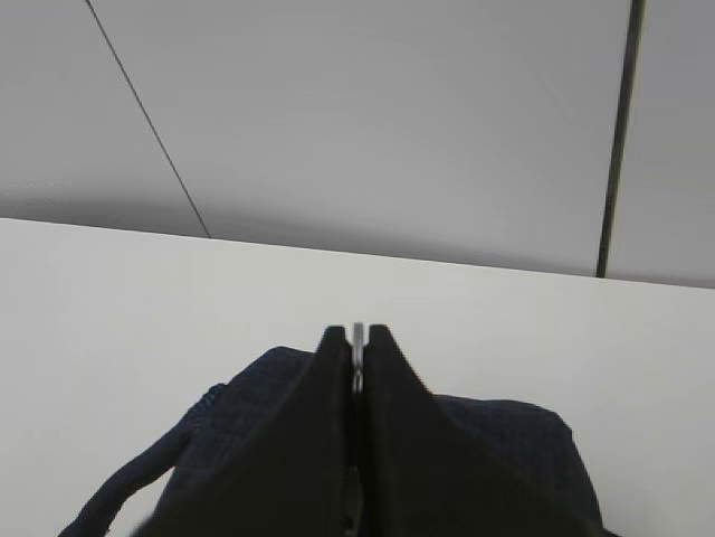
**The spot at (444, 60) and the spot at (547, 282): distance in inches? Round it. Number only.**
7

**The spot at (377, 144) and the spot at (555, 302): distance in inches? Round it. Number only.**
7

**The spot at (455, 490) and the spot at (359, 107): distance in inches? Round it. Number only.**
15

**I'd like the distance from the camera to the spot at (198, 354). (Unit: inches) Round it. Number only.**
18

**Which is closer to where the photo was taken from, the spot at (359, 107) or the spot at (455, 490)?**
spot at (455, 490)

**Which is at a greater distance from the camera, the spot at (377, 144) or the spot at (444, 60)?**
spot at (377, 144)

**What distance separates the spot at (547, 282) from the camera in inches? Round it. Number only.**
17

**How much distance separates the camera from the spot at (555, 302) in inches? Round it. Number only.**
16

